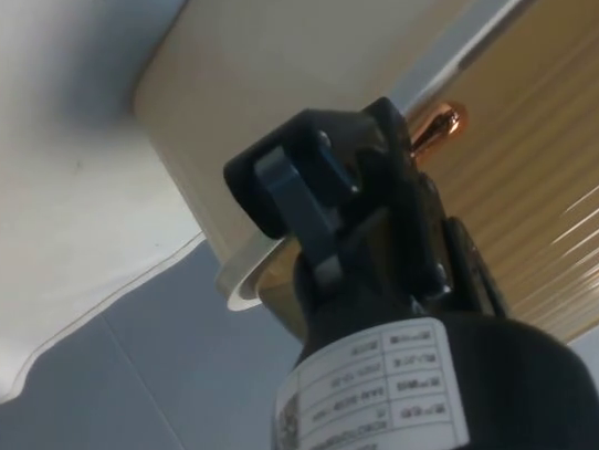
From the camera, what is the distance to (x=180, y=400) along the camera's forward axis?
1465 millimetres

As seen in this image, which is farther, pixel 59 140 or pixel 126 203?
pixel 126 203

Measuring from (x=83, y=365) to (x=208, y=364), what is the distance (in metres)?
0.289

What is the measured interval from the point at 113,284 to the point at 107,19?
327mm

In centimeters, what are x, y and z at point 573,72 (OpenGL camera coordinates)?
(9.8, 5.5, -24.5)

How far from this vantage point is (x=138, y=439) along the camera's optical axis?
1.478 metres

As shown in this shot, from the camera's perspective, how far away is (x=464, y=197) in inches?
10.74

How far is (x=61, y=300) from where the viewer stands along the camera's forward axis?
56.1cm

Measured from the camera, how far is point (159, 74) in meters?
0.343

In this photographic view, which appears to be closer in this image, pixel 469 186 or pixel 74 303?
pixel 469 186

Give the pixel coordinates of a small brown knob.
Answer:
(441,122)

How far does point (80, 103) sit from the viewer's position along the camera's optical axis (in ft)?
1.180

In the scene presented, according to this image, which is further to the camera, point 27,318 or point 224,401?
point 224,401

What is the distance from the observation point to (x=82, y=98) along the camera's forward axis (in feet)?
1.173

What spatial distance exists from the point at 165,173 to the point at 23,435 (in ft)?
4.183

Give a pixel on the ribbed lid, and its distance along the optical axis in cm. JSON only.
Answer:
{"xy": [560, 168], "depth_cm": 26.6}

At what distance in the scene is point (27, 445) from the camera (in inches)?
59.98

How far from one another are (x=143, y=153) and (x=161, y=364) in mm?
1113

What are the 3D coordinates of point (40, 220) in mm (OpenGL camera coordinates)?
(-168, 3, -434)
